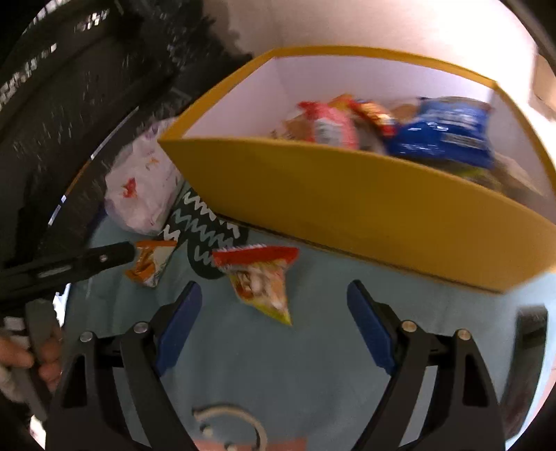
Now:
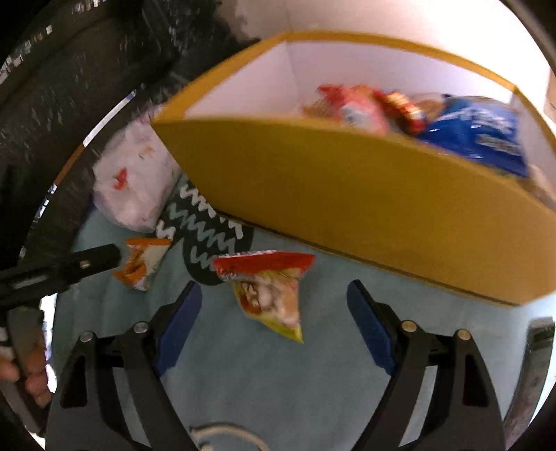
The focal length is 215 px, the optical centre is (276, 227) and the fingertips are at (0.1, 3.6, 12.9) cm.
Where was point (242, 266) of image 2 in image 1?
[237, 259]
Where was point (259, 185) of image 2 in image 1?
[247, 190]
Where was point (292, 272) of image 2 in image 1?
[279, 263]
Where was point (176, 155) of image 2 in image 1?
[179, 167]
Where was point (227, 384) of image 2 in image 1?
[226, 366]
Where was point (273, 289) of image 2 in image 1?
[263, 277]
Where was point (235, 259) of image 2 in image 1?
[231, 253]
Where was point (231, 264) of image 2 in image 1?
[228, 257]
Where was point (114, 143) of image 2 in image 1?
[122, 156]
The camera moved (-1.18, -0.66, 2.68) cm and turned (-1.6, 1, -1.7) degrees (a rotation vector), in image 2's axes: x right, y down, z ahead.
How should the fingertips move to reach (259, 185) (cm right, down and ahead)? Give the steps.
In image 1: (247, 190)
Lens distortion: small
Corrected for the turn = (247, 190) rotated by (1.6, -1, 1.7) degrees = (244, 183)
Disparity in x = 244 - 259 = -15 px
Pixels from centre = 244 - 276 = -32 px
Depth = (focal length * move right - pixels from centre * move ahead) / disparity = (215 * (-1.18) - (-32) * 2.68) / (-15) = (-253.7 - (-85.76)) / (-15) = -167.94 / (-15) = 11.2 cm
Right of the camera = (x - centre x) * depth / focal length = (259 - 276) * 11.2 / 215 = -0.9 cm
Down from the camera = (y - centre y) * depth / focal length = (185 - 227) * 11.2 / 215 = -2.2 cm
From the fingertips = (right, down, depth) - fingertips = (-0.9, -2.2, 11.2) - (0.1, 3.6, 12.9) = (-1.0, -5.8, -1.7) cm
Between the fingers? no
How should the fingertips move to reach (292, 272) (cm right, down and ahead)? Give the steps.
In image 1: (279, 263)
Lens distortion: small
Corrected for the turn = (279, 263) rotated by (1.6, -1, 1.7) degrees = (274, 257)
Disparity in x = 274 - 292 = -18 px
Pixels from centre = 274 - 276 = -2 px
Depth = (focal length * move right - pixels from centre * move ahead) / disparity = (215 * (-1.18) - (-2) * 2.68) / (-18) = (-253.7 - (-5.36)) / (-18) = -248.34 / (-18) = 13.8 cm
Right of the camera = (x - centre x) * depth / focal length = (292 - 276) * 13.8 / 215 = 1.0 cm
Down from the camera = (y - centre y) * depth / focal length = (272 - 227) * 13.8 / 215 = 2.9 cm
From the fingertips = (right, down, depth) - fingertips = (1.0, 2.9, 13.8) - (0.1, 3.6, 12.9) = (0.9, -0.7, 0.9) cm
Between the fingers? maybe
